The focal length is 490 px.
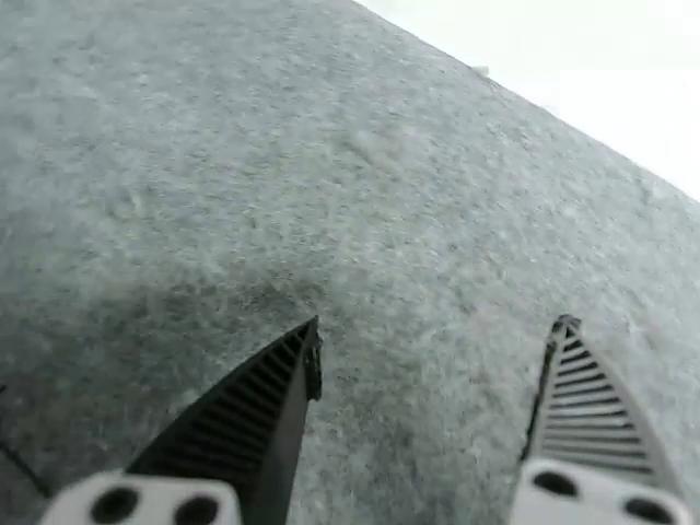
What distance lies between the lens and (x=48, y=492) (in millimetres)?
142

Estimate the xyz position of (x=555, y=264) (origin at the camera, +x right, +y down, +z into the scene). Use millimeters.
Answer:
(120, 0, 291)

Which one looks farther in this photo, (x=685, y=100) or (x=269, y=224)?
(x=685, y=100)

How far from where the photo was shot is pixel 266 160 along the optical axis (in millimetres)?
256

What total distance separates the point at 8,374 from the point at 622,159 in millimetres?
430

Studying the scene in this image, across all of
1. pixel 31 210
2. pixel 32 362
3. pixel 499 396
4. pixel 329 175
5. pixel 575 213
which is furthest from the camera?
pixel 575 213

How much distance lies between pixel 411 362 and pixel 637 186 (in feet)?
0.918

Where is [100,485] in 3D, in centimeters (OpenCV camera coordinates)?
(-3.7, 3.3, 7.3)

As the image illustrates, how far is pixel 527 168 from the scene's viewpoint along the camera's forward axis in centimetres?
34.3

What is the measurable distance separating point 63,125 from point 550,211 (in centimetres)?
27.9

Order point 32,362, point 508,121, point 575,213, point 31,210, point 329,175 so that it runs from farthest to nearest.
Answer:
point 508,121, point 575,213, point 329,175, point 31,210, point 32,362

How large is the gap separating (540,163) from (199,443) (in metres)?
0.329

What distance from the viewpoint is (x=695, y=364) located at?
283 mm

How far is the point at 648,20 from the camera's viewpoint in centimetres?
34.1

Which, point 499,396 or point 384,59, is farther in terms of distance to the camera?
point 384,59

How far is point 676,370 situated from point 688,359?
0.68 inches

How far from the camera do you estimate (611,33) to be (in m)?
0.355

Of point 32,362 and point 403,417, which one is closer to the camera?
point 32,362

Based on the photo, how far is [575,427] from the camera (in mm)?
87

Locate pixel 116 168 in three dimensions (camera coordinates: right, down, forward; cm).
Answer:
(-10.4, -4.2, 21.9)

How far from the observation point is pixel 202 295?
19.7 cm

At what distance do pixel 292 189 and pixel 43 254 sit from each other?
4.44 inches

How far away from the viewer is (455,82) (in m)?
0.379
